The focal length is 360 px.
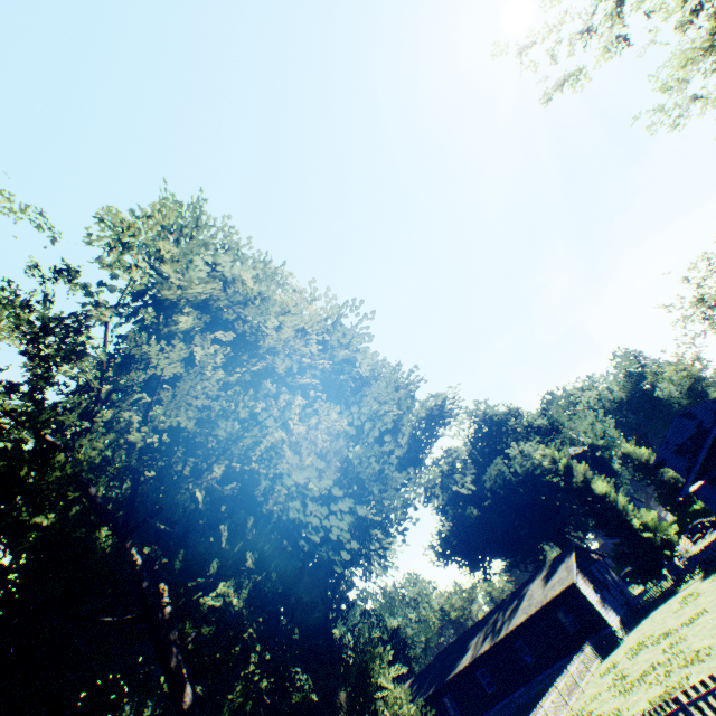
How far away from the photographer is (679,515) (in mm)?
57719

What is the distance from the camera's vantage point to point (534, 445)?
50125 mm

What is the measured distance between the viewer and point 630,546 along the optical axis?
33.7 m

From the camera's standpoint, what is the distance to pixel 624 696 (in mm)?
16844

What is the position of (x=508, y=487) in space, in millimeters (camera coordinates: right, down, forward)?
(19518, 16761, 46438)

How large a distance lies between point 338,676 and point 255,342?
19.9 meters

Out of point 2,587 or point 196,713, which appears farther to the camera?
point 2,587

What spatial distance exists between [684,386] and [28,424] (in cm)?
10245

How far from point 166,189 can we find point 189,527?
21.2 metres

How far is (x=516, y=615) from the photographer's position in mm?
31812

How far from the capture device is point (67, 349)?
9156mm

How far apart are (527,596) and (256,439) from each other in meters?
35.3

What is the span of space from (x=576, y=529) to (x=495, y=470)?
52.1 ft

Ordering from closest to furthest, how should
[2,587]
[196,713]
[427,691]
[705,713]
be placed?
1. [196,713]
2. [705,713]
3. [2,587]
4. [427,691]

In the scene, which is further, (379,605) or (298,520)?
(379,605)

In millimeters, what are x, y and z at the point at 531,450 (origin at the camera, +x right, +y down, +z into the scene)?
(22459, 11916, 46219)

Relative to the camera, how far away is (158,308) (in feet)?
59.0

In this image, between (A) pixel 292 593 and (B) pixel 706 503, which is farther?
(B) pixel 706 503

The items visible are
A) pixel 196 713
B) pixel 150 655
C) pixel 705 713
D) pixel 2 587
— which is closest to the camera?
pixel 196 713

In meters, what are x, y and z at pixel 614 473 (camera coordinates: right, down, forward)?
(35.86, 16.17, 50.00)

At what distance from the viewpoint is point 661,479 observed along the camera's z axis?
63.5m

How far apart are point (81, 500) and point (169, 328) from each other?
19.2 feet

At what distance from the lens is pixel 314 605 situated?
23516 mm
